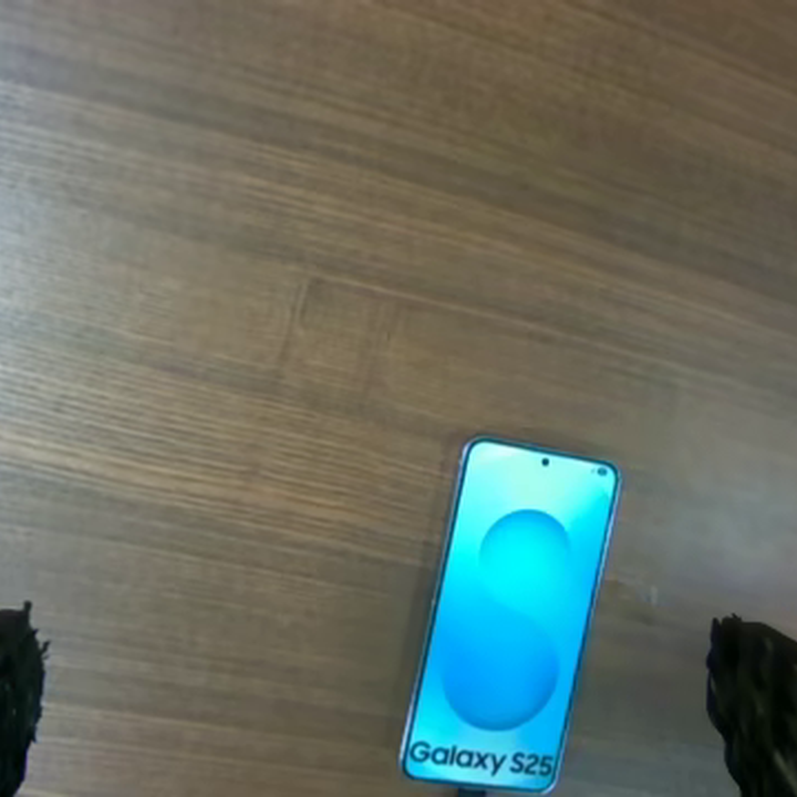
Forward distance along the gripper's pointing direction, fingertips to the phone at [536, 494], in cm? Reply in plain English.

The phone at [536, 494] lies ahead of the gripper tips, along the gripper axis, by 18.3 cm.

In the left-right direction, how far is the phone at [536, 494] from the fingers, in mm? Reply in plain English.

In the left-right direction, the phone at [536, 494] is displaced from the claw by 62 mm to the right.

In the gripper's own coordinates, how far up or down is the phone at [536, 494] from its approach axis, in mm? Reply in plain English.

The TCP, moving up or down in the gripper frame to center on the phone at [536, 494], needs to go 96 mm down.

